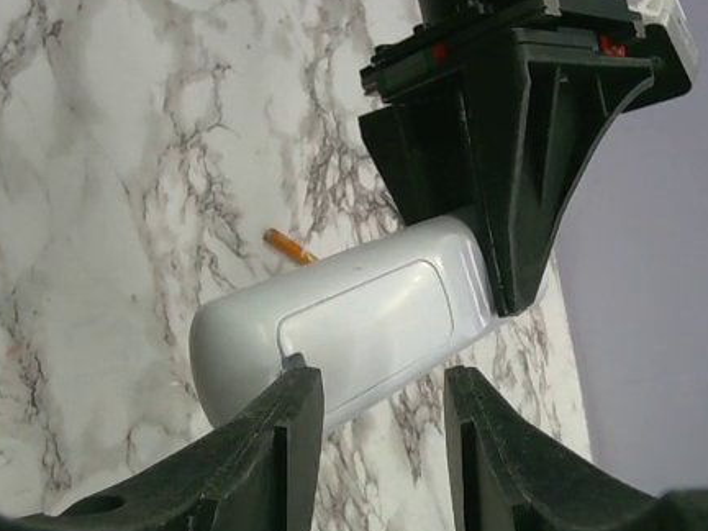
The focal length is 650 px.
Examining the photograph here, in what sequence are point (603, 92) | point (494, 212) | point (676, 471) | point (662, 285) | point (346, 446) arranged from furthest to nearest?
point (662, 285)
point (676, 471)
point (346, 446)
point (603, 92)
point (494, 212)

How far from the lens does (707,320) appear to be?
0.67m

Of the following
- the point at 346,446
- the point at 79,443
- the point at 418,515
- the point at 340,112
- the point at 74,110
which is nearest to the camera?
the point at 79,443

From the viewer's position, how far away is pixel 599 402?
738 millimetres

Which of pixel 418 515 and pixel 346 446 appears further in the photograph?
pixel 418 515

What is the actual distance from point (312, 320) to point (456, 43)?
0.11 meters

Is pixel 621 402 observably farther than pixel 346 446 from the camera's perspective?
Yes

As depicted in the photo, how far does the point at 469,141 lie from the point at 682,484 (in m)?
0.62

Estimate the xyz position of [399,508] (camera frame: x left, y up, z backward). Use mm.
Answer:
(-33, -178, -462)

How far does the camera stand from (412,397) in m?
0.51

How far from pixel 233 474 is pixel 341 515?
0.37 m

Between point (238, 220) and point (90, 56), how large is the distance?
0.421 ft

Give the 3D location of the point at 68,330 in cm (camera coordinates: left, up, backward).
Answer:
(14.4, -3.3, -33.5)

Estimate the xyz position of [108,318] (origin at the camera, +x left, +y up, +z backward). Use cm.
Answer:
(13.0, -2.9, -35.3)

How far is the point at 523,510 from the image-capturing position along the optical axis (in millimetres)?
64

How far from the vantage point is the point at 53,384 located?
321mm

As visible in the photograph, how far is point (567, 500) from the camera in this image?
0.07 meters

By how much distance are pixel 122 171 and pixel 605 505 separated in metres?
0.37

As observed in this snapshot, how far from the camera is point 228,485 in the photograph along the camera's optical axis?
0.08 metres

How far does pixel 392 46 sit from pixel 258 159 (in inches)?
10.09

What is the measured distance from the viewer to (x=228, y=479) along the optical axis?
0.08 meters

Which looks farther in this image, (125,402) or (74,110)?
(74,110)

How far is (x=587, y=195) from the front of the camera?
797 mm
